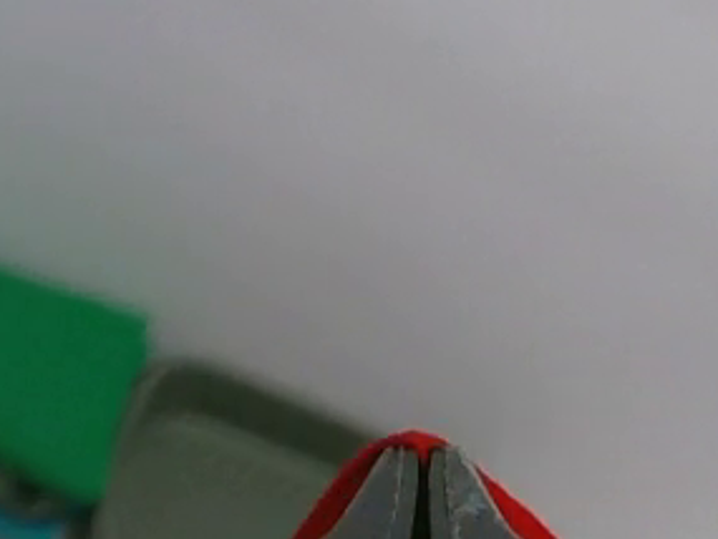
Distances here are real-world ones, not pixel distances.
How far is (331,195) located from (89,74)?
0.630 ft

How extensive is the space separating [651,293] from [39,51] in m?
0.500

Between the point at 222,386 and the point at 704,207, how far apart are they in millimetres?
426

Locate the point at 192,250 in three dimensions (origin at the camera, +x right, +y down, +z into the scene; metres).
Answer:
(-0.131, -0.014, 0.804)

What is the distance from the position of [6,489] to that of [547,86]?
464mm

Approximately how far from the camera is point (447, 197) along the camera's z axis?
0.766m

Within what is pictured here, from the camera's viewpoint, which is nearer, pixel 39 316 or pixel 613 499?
pixel 39 316

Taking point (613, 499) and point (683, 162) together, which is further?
point (613, 499)

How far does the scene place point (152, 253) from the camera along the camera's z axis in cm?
80.7

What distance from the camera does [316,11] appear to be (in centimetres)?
68.9

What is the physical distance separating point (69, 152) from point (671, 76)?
1.454ft

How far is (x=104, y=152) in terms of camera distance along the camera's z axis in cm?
75.9

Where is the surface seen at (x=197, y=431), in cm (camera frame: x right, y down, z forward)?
(-14.0, 14.2, 86.5)

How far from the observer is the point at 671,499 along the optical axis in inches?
37.01

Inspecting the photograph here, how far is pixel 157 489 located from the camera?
2.636 ft

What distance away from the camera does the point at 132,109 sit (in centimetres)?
73.8

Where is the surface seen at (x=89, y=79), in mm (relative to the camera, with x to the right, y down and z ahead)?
(-189, -133, 727)

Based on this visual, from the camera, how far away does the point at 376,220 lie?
0.779m

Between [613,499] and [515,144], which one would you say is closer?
[515,144]

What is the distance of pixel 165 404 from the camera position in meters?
0.841

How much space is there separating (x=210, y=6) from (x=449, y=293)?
290 mm
